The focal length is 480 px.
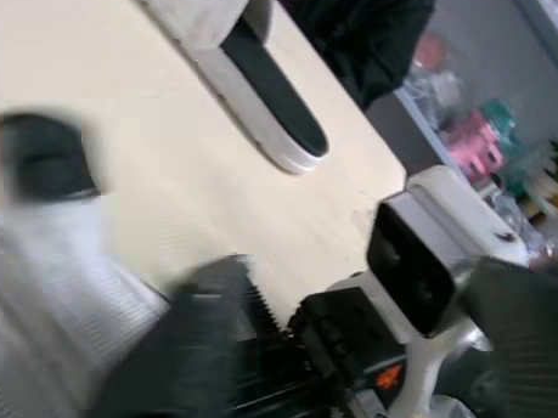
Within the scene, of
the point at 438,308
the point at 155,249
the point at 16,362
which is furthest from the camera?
the point at 155,249

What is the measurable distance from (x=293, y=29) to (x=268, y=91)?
34.8 centimetres

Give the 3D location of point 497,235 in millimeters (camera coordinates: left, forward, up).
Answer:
(-77, 163, -9)

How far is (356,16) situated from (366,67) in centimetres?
9.0

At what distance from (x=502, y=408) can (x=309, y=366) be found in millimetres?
120

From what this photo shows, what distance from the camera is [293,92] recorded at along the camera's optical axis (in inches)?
16.88

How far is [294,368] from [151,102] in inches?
7.70

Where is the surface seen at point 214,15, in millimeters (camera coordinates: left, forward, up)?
(46, 354, 139)

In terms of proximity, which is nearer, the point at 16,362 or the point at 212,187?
the point at 16,362

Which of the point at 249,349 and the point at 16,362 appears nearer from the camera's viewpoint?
the point at 16,362

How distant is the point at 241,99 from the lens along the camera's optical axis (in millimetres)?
369

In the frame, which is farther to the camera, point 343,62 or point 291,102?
point 343,62

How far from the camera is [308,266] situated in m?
0.338

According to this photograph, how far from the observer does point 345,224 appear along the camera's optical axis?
42.8 centimetres

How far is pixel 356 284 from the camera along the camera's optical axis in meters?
0.222

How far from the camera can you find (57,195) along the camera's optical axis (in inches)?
4.67

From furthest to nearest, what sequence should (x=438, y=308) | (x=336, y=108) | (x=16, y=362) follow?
(x=336, y=108)
(x=438, y=308)
(x=16, y=362)

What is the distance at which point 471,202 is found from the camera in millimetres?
171

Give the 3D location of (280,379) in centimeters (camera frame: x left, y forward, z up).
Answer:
(0.0, 17.8, -6.4)

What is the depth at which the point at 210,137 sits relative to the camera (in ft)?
1.102

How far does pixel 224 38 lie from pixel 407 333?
0.895ft

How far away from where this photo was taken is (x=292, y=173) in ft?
1.320

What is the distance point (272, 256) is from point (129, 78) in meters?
0.141
